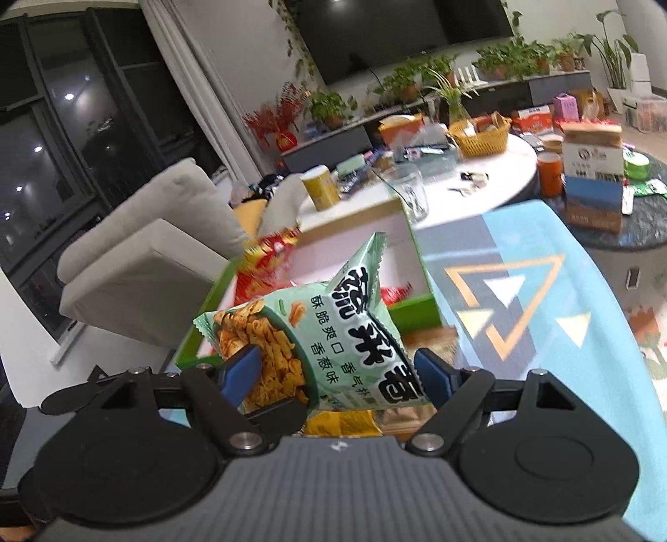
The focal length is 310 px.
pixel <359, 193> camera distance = 908 millimetres.
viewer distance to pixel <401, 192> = 614 millimetres.
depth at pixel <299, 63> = 1960 millimetres.
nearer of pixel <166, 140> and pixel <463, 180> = Pixel <463, 180>.
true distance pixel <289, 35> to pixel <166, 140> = 1211 millimetres.
